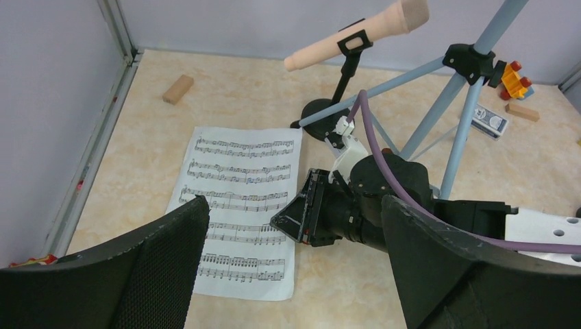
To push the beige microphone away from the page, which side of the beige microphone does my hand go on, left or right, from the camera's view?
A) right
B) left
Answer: B) left
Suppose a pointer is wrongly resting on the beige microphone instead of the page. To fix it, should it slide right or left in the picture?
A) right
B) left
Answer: B) left
